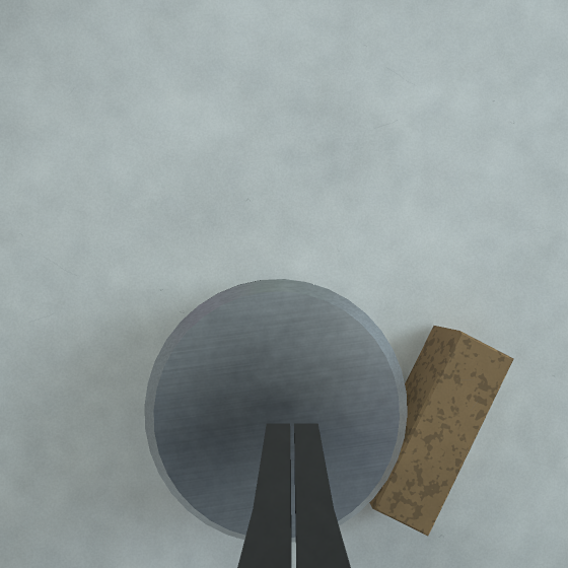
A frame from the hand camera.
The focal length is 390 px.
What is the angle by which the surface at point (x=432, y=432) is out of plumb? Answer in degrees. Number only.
90
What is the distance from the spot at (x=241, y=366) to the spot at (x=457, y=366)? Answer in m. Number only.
0.076
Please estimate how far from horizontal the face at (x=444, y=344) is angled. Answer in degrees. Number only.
90
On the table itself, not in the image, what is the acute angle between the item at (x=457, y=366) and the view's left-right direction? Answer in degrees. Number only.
63
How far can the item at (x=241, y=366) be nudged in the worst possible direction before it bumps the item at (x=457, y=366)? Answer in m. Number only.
0.004
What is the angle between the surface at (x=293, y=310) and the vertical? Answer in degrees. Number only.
90
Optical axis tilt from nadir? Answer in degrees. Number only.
3
